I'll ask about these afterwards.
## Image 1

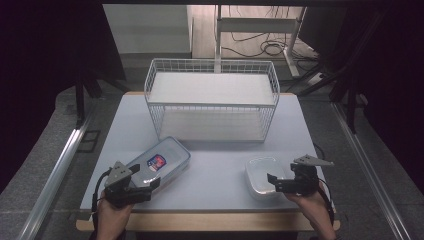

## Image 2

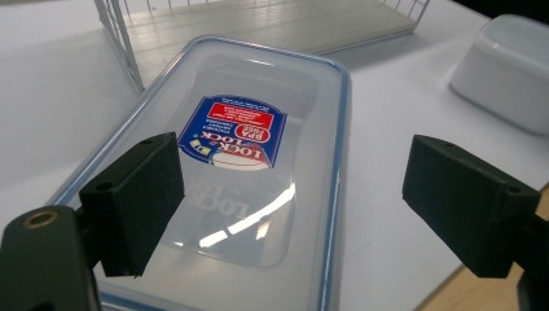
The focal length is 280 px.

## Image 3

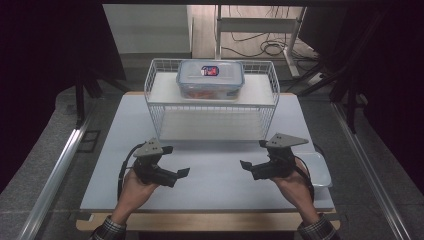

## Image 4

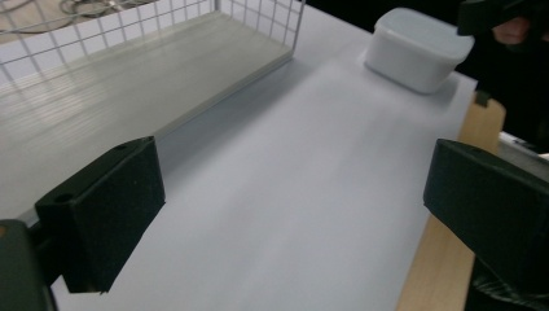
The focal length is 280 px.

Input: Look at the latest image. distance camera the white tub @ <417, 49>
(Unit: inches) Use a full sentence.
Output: The distance from the camera to the white tub @ <417, 49> is 14.5 in.
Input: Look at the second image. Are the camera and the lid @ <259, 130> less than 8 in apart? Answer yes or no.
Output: yes
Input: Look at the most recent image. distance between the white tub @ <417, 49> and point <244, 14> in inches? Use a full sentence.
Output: The white tub @ <417, 49> and point <244, 14> sit about 11.2 in from each other.
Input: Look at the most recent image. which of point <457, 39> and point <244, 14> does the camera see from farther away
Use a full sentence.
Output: Between point <244, 14> and point <457, 39>, the one that lies farther from the camera is point <244, 14>.
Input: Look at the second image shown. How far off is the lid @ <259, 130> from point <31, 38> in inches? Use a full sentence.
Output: In the real scene, point <31, 38> and the lid @ <259, 130> are separated by 12.4 in, point to point.
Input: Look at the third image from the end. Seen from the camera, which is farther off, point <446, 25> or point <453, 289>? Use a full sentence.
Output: Seen from the camera, of point <446, 25> and point <453, 289> the further one is point <446, 25>.
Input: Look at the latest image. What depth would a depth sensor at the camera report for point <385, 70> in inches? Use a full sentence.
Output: The z-distance from the camera to point <385, 70> is 16.2 in.
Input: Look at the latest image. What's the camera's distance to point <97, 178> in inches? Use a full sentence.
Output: Judging by eye, point <97, 178> is 2.6 in from the camera.
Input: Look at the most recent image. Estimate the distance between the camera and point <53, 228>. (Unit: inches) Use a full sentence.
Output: From the lens, point <53, 228> is about 2.3 in away.
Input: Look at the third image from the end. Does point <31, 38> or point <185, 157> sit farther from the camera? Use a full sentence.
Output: Of point <31, 38> and point <185, 157>, the more distant from the viewpoint is point <31, 38>.
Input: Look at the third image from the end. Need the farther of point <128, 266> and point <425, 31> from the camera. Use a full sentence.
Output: Seen from the camera, of point <128, 266> and point <425, 31> the further one is point <425, 31>.
